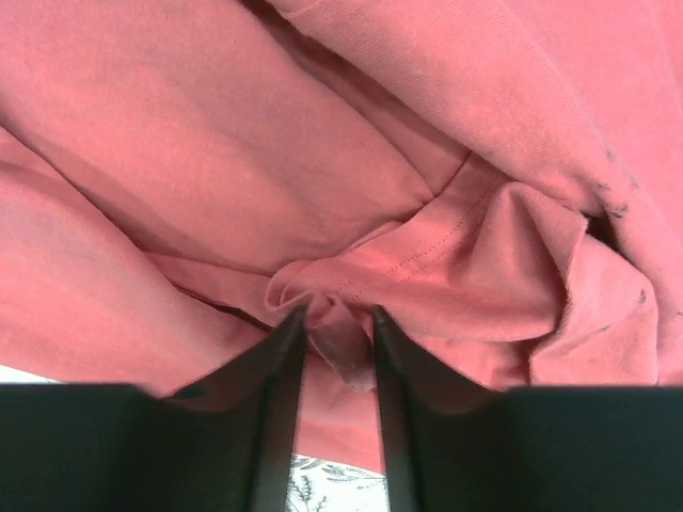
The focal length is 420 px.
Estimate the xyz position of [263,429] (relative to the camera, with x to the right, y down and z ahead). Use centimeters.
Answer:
(-1.3, 2.7, 6.6)

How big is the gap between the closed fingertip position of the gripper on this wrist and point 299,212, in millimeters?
44

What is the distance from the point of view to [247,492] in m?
0.066

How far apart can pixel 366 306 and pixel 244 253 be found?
62mm

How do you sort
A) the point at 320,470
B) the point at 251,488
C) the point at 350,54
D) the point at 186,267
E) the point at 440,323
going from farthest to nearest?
the point at 320,470, the point at 186,267, the point at 440,323, the point at 350,54, the point at 251,488

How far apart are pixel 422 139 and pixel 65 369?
0.190m

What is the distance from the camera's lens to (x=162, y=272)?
0.172m

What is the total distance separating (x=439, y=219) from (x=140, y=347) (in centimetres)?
14.6

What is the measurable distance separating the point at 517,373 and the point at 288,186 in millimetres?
138

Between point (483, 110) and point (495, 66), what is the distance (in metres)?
0.012

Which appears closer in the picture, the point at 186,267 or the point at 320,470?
the point at 186,267

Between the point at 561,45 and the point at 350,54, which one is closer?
the point at 350,54

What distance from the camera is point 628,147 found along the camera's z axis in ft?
0.509

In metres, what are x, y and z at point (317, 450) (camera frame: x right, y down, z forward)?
(-0.012, 0.096, 0.211)

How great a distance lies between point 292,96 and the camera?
136 millimetres

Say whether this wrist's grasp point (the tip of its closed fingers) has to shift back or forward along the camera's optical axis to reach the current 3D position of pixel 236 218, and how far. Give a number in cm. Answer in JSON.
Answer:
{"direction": "forward", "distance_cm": 2.2}

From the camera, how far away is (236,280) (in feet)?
0.566

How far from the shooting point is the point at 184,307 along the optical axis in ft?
0.516

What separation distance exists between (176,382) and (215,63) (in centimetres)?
14.5

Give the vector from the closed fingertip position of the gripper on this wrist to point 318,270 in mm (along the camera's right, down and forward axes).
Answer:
(-7, -16, 5)

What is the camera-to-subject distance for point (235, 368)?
0.089m

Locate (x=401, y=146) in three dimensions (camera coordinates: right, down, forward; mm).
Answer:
(24, -45, 166)

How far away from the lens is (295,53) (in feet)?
0.470

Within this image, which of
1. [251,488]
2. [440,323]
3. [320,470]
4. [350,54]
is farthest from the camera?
[320,470]

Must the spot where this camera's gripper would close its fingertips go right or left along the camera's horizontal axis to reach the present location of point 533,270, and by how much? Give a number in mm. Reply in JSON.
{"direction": "right", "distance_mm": 63}

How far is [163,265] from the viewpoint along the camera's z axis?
0.565 feet
